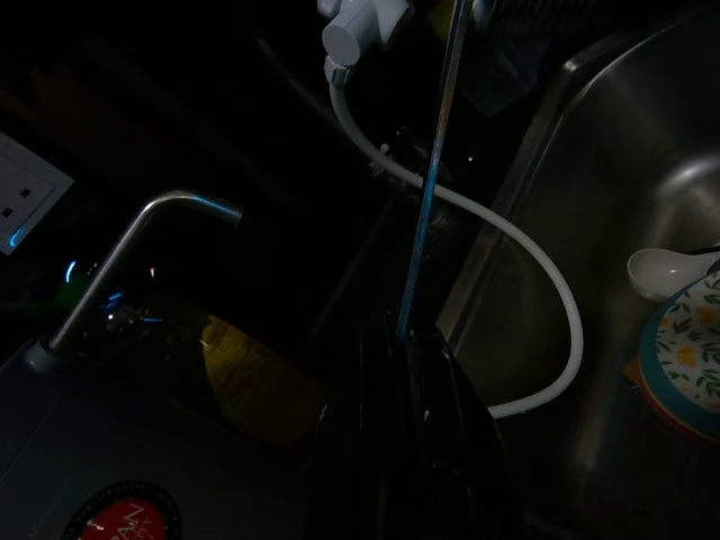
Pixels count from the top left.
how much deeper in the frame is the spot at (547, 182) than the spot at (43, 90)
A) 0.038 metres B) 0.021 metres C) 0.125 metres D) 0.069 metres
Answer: C) 0.125 metres
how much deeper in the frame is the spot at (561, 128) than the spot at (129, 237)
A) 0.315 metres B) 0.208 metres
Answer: A) 0.315 metres
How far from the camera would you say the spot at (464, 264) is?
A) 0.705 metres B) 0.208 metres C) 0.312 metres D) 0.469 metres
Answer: D) 0.469 metres
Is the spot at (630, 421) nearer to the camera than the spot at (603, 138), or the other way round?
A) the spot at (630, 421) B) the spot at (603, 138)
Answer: A) the spot at (630, 421)
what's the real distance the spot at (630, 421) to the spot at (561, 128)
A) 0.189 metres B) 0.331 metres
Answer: B) 0.331 metres
